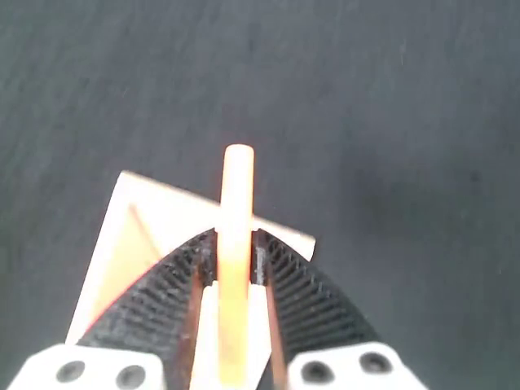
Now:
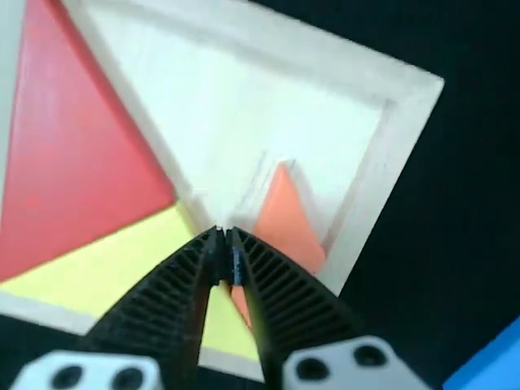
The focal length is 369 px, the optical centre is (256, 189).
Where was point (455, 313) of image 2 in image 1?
hidden
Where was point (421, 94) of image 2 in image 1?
[308, 252]
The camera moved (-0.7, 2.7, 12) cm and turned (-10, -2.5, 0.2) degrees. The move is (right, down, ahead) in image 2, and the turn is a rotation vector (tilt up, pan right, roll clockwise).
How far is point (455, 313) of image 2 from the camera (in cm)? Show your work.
In image 1: hidden, so can't triangulate
Depth by eye ~ 14.0 cm
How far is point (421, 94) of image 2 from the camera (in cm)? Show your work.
In image 1: (308, 252)
Lens distortion: small
Without the rotation = (308, 252) rotated by (10, 2.5, -0.2) degrees = (324, 187)
Shift in x = 324 - 421 = -97 px
Pixels from centre = 324 - 256 = 68 px
Depth = (focal length * move right - pixels from centre * move ahead) / shift = (369 * (-0.7) - 68 * 12) / (-97) = (-258.3 - 816) / (-97) = -1074.3 / (-97) = 11.1 cm
